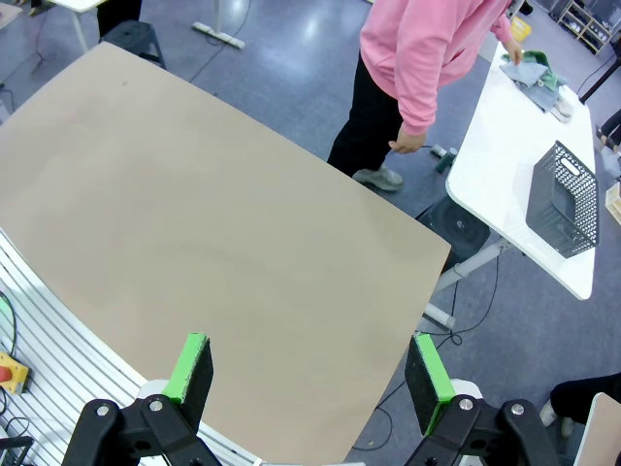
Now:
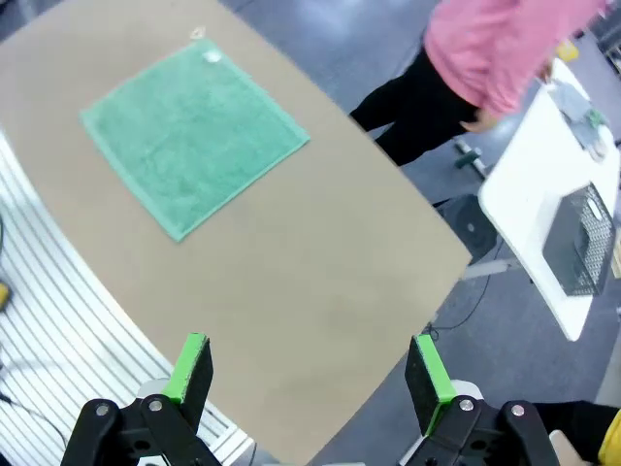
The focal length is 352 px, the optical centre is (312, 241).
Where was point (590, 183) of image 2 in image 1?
[556, 142]
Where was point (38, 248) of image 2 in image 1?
[49, 327]
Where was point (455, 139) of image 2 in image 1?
[431, 147]
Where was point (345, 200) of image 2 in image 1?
[314, 223]
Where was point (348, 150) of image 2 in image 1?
[307, 178]
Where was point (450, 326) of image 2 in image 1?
[471, 327]
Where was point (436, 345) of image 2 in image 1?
[461, 348]
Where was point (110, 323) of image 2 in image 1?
[125, 383]
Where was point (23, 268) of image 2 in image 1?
[39, 347]
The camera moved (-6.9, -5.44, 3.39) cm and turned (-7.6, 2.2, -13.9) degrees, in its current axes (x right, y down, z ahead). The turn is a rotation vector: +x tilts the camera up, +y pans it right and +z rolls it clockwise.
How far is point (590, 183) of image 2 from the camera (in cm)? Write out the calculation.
Same point in image 1: (556, 142)
Lens distortion: too large to triangulate
Depth ≈ 81.5 cm
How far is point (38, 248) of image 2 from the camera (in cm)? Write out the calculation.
Same point in image 1: (49, 327)
Lens distortion: too large to triangulate
Depth ≈ 60.2 cm
